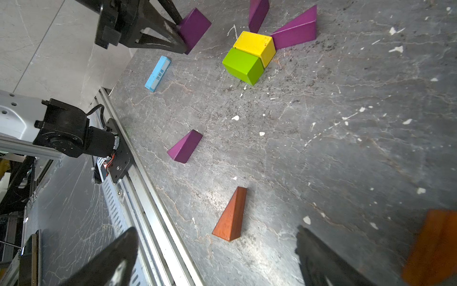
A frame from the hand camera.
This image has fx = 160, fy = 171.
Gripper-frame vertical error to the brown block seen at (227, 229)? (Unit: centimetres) The gripper should go 8 centimetres down.
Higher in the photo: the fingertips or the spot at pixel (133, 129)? The spot at pixel (133, 129) is higher in the photo.
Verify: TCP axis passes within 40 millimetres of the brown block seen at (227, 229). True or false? false
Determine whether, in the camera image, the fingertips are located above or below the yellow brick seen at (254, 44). In the camera image, the fingertips are below the yellow brick seen at (254, 44).
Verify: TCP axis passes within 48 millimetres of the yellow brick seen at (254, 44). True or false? false
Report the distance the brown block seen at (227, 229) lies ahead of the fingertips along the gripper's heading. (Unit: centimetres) I'd say 6 centimetres.
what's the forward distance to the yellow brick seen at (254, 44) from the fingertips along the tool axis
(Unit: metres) Approx. 0.22 metres.
